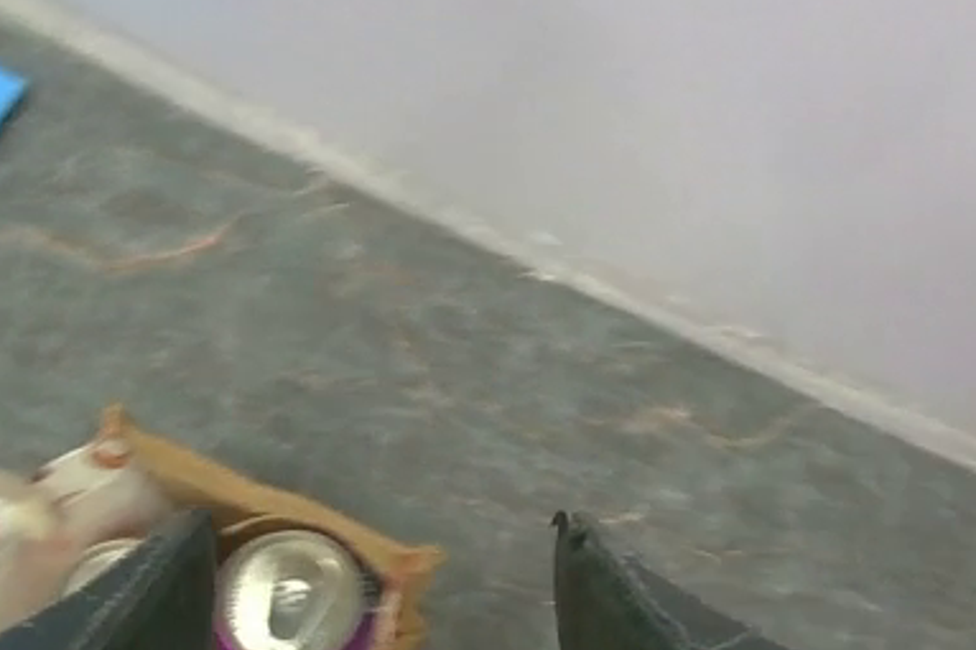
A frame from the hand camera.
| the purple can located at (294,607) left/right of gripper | left |
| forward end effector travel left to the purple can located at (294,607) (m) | 0.106 |
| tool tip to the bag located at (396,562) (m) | 0.211 |
